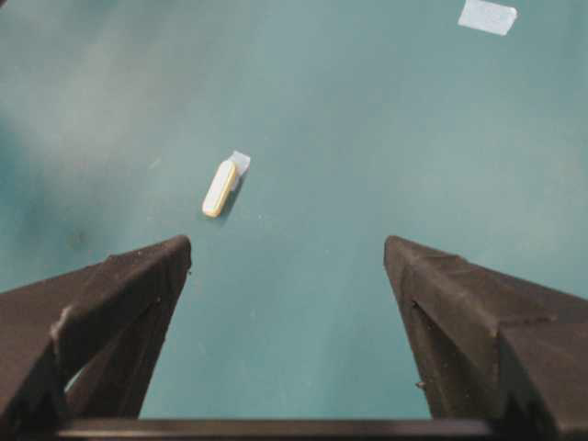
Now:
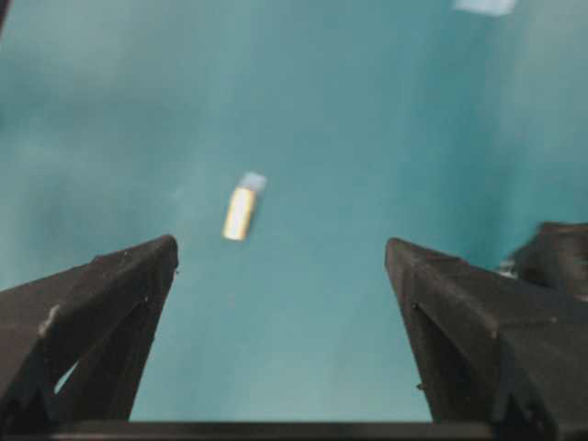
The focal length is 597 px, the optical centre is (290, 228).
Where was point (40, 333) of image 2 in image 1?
on the gripper
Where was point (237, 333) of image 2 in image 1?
[202, 329]
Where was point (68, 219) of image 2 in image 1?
[26, 180]
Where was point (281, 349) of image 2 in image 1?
[255, 354]
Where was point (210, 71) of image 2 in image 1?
[205, 54]
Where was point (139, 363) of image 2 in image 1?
on the gripper
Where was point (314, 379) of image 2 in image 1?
[295, 398]
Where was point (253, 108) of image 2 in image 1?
[245, 91]
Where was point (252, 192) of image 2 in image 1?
[234, 169]
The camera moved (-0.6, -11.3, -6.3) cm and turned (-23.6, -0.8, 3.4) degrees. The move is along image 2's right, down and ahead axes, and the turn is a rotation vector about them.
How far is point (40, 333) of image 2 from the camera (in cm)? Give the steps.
Match in image 1: it moves with the camera, so can't triangulate
Depth ≈ 9.3 cm
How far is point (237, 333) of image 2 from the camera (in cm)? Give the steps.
Match in image 1: (202, 329)
Lens distortion: small
Without the rotation = (202, 329) rotated by (23.6, 0.8, -3.4) degrees = (208, 84)
Disparity in y = 84 - 333 = -249 px
Pixels from centre = 84 - 228 = -144 px
Depth = (focal length × move down - pixels from centre × move ahead) / disparity = (597 × (-11.3) - (-144) × (-6.3)) / (-249) = (-6746.1 - 907.2) / (-249) = -7653.3 / (-249) = 30.7 cm
